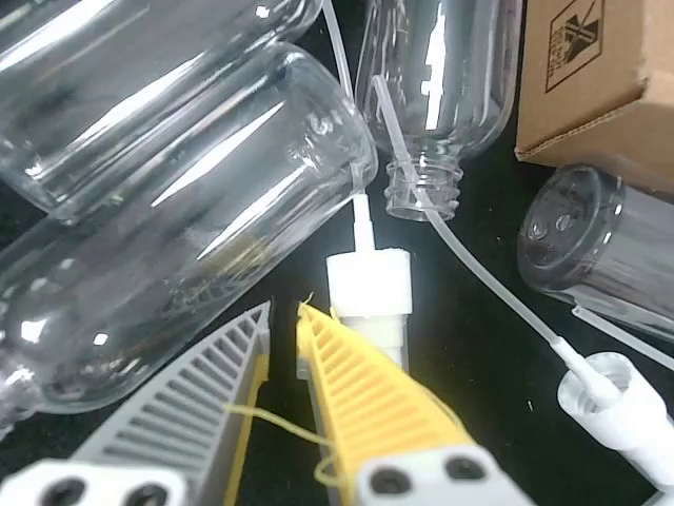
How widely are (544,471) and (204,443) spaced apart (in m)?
0.13

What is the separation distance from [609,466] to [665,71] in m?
0.13

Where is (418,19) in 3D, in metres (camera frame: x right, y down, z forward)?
(0.028, -0.067, 0.142)

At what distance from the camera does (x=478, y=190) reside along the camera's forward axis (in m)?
0.17

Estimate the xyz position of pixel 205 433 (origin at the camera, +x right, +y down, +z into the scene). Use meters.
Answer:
(-0.022, 0.035, 0.089)

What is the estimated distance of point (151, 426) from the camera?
0.288ft

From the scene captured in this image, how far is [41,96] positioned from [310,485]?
14.2 cm

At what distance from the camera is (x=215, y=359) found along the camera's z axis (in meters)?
0.11

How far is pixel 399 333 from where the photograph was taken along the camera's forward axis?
0.14 meters

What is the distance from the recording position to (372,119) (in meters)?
0.15

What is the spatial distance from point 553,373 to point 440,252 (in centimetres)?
5.7

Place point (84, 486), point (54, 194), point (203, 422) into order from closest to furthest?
1. point (84, 486)
2. point (203, 422)
3. point (54, 194)

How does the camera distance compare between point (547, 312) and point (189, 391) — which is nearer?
point (189, 391)

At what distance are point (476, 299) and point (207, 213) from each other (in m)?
0.09

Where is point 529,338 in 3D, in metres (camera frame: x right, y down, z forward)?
(0.070, 0.032, 0.165)

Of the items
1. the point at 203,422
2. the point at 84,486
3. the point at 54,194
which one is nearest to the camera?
the point at 84,486

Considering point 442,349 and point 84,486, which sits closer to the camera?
point 84,486

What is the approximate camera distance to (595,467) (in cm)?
16.3

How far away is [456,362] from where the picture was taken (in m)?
0.16

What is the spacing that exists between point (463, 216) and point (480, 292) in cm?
2.7

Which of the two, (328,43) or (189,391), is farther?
(328,43)

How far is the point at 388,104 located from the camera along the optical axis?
14.4 centimetres

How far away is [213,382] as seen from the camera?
10.1cm
